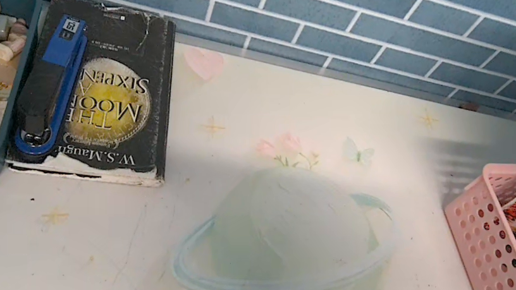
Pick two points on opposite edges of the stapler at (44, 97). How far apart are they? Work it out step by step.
Physical size ≈ 14.9 cm
Edges: (24, 160), (70, 17)
Size in the image = √((70 − 24)² + (160 − 17)²) = 150 px
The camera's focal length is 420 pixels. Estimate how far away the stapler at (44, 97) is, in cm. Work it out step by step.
Distance from the camera = focal length × physical size ÷ size in the image = 420 × 14.9 ÷ 150 = 41.7 cm
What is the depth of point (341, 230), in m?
0.482
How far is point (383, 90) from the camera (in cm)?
62.4
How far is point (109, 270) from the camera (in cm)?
39.4
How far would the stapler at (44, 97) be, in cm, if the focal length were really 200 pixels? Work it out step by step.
Distance from the camera = focal length × physical size ÷ size in the image = 200 × 14.9 ÷ 150 = 19.9 cm
